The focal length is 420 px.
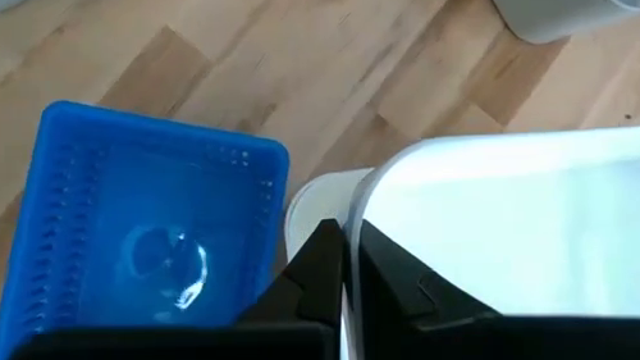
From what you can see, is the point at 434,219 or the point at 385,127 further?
the point at 385,127

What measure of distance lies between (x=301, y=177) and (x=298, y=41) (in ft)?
0.293

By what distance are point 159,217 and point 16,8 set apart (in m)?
0.157

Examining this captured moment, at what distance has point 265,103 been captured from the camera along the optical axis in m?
0.267

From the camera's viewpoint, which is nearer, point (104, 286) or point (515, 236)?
point (515, 236)

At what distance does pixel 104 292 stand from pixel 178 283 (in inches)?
1.75

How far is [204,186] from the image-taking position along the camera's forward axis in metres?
0.258

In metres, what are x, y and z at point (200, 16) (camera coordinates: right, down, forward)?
(-0.077, -0.106, 0.261)

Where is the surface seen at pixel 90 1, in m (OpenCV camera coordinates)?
(-0.145, -0.112, 0.252)

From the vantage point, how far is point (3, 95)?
0.803 ft

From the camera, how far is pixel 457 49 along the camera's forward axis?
0.286 m

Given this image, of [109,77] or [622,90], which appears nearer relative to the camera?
[109,77]

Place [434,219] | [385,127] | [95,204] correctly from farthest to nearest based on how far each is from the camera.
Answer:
[385,127], [95,204], [434,219]

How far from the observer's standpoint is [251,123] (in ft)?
0.877

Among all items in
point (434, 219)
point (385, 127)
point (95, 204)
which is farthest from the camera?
point (385, 127)

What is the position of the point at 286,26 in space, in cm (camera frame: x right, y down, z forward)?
(-2.2, -10.1, 26.9)

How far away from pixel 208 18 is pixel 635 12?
0.241 metres

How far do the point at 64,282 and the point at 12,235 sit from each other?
0.056m

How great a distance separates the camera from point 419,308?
63 millimetres

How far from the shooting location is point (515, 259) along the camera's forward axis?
0.489ft

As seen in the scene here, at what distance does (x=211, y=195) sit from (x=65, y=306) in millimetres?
102

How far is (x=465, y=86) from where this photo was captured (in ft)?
0.940

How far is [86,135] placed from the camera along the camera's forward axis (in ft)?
0.684
